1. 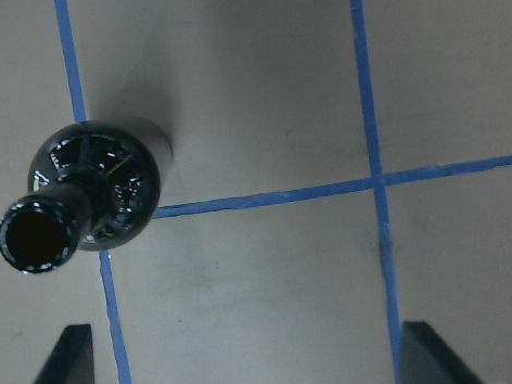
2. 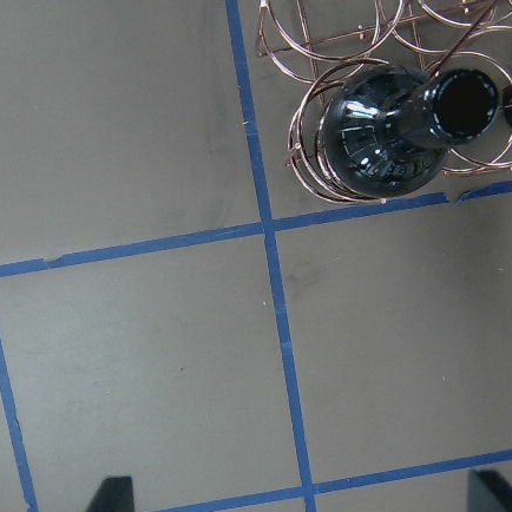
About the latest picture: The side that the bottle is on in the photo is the right.
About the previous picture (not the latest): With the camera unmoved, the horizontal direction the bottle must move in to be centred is right.
